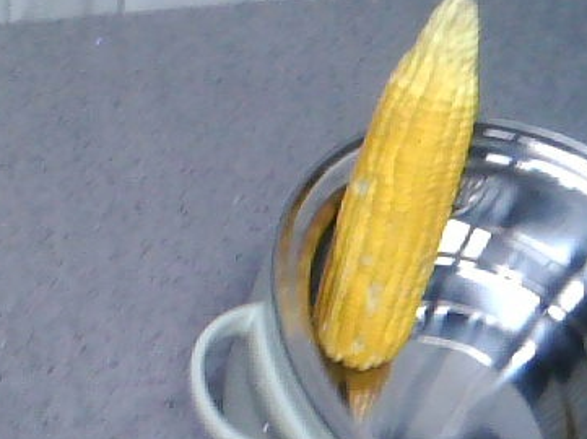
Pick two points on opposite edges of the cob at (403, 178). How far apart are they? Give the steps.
Actual size ≈ 4.4 cm
Opposite edges: (357, 164), (453, 194)
Apparent size = √((453 − 357)² + (194 − 164)²) = 101 px
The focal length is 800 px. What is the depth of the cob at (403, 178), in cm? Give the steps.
Distance from the camera = focal length × actual size ÷ apparent size = 800 × 4.4 ÷ 101 = 34.9 cm
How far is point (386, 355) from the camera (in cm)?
40.6
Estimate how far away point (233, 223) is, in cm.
51.9
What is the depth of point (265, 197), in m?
0.54
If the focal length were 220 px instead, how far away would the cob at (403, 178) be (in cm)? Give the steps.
Distance from the camera = focal length × actual size ÷ apparent size = 220 × 4.4 ÷ 101 = 9.6 cm
